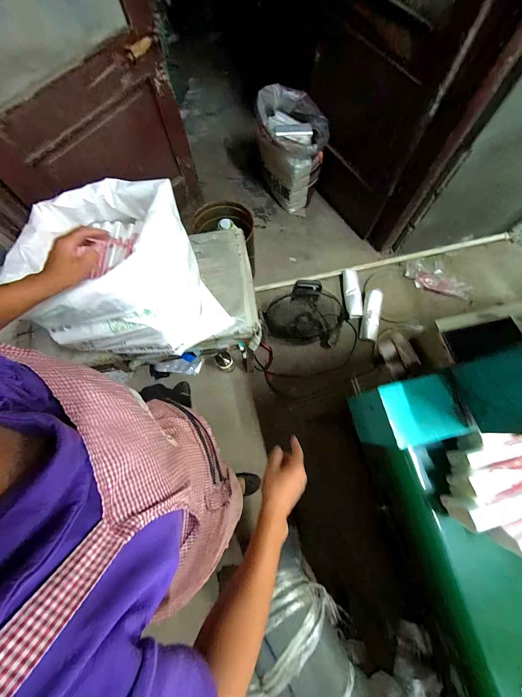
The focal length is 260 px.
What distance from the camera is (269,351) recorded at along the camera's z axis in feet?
4.282

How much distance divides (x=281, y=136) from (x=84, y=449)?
1.574 meters

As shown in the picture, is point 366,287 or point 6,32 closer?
point 6,32

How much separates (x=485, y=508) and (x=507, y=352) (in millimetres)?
284

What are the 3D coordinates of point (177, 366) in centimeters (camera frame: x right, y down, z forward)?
(-41.1, 8.8, 127.6)

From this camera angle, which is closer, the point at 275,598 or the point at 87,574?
the point at 87,574

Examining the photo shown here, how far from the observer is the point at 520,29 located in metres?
0.673

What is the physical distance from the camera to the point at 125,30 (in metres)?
0.879

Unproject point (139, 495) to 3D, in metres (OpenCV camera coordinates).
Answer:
(-0.107, 0.129, 0.228)

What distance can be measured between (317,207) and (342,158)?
0.263 m

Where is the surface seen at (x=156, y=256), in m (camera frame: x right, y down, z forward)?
(-0.228, -0.201, 0.565)

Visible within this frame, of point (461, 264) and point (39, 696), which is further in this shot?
point (461, 264)

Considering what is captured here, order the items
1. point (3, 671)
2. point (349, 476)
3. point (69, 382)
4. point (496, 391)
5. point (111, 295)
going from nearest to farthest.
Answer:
1. point (3, 671)
2. point (69, 382)
3. point (496, 391)
4. point (111, 295)
5. point (349, 476)

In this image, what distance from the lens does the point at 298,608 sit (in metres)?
0.646

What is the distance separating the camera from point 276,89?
126.5cm

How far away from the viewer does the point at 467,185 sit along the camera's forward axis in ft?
3.619

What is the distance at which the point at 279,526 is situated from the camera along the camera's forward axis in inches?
14.54

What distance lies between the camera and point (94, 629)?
152 mm

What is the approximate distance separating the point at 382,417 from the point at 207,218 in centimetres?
111.1

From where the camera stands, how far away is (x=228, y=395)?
127.0 centimetres

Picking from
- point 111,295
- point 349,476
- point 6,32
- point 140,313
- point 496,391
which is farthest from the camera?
point 349,476

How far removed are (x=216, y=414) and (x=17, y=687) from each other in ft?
3.721

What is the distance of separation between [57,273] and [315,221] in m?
1.409
